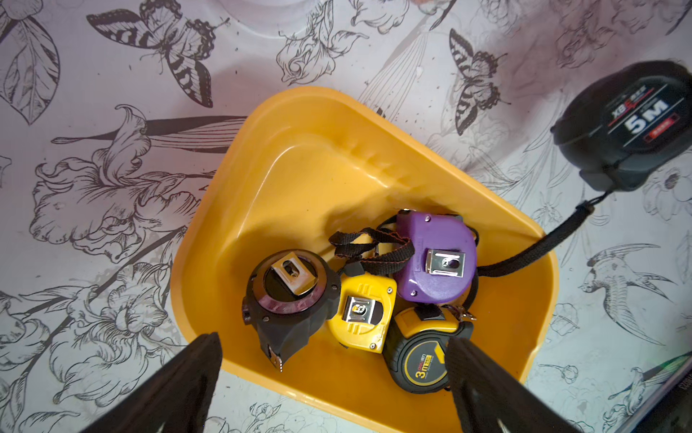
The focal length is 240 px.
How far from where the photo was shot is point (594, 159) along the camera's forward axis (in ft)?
0.515

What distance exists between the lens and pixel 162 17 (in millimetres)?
178

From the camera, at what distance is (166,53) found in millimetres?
180

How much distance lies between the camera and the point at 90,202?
0.173m

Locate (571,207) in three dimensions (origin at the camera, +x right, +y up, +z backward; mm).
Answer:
(249, 5, -256)

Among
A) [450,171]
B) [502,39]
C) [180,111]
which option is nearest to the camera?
[450,171]

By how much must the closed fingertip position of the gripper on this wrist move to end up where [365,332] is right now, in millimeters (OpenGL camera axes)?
(22, -37, -94)

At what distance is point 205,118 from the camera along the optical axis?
18.6 cm

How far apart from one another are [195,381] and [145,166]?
16.4cm

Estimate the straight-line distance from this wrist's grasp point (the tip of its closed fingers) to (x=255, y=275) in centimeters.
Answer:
8.8

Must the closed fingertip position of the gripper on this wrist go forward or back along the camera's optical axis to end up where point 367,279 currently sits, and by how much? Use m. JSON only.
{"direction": "forward", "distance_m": 0.093}

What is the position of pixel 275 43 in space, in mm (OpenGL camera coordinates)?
(-49, 127, -194)

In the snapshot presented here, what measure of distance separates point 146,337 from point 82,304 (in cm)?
4.8

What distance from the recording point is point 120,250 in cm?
17.8

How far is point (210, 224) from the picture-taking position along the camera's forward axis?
0.144m

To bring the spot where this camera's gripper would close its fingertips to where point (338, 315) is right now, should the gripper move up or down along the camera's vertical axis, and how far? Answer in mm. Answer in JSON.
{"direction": "down", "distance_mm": 23}

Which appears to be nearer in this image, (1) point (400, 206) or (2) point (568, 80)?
(1) point (400, 206)

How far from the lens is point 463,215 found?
8.09 inches

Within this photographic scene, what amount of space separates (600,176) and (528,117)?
0.350 feet

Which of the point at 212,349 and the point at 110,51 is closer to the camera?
the point at 212,349

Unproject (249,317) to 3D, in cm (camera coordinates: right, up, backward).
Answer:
(-5.5, -6.2, -15.3)

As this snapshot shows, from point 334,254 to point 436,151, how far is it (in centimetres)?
13.0

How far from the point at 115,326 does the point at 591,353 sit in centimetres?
45.9

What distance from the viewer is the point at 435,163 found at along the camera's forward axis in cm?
15.4

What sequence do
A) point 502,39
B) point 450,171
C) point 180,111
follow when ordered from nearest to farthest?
1. point 450,171
2. point 180,111
3. point 502,39

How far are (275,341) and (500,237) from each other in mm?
185

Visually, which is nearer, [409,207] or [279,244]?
[279,244]
